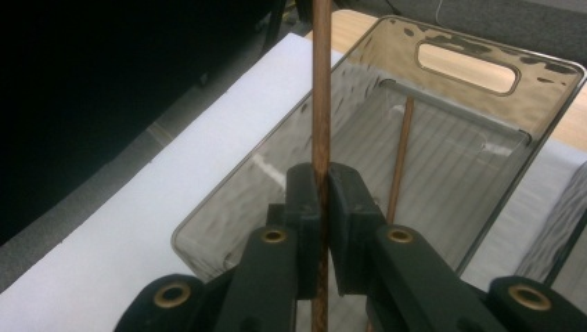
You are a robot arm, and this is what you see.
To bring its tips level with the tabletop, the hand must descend 151 mm.
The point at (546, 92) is 47 mm above the tabletop.
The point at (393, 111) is 0 mm above the tabletop.
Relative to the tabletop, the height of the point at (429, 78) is 19 mm.
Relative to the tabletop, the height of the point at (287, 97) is 0 mm.
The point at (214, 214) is 56 mm above the tabletop.
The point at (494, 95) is 27 mm above the tabletop.
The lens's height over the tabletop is 250 mm.
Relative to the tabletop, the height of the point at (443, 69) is 31 mm.
